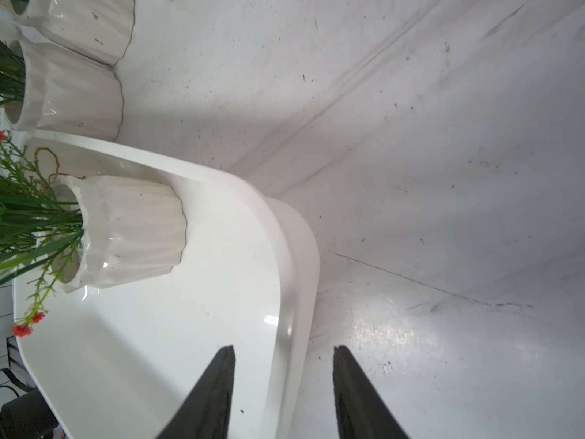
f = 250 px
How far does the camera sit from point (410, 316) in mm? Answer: 144 millimeters
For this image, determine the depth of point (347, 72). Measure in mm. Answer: 154 millimeters
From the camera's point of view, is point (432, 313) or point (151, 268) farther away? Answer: Point (151, 268)
